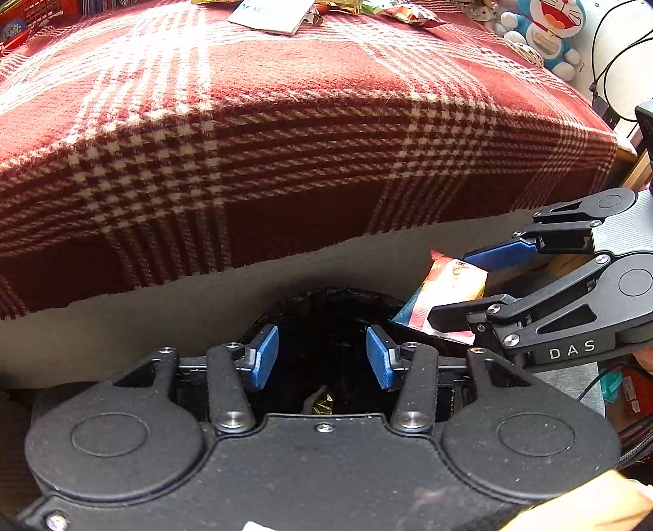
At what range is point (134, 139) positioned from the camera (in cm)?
12.3

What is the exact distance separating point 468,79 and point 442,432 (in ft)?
0.795

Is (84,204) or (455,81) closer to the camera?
(84,204)

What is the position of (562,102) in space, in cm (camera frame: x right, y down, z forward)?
(30.9, -20.1, 26.6)

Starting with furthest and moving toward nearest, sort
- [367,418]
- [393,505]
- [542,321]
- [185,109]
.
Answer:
[185,109] > [542,321] > [367,418] > [393,505]

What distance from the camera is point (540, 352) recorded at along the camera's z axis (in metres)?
0.097

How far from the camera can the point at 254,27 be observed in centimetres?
19.4

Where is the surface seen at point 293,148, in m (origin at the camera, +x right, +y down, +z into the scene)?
(-0.018, -0.063, 0.167)

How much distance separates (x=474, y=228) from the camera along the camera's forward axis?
0.348 metres

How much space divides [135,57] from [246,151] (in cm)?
13.5

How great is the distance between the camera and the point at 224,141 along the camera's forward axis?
0.146 metres

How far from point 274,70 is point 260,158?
0.181 feet

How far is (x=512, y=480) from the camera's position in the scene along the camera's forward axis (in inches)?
1.39

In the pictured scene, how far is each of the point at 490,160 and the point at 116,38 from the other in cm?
37.4

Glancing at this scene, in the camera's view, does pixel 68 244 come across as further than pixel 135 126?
Yes

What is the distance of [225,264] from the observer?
0.231 m

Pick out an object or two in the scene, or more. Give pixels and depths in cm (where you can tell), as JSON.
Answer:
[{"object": "blue cartoon cat plush", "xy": [550, 32]}, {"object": "white booklet", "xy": [271, 14], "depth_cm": 20.1}, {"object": "black bin bag", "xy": [326, 310]}]

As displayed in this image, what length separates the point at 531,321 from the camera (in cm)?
11.7
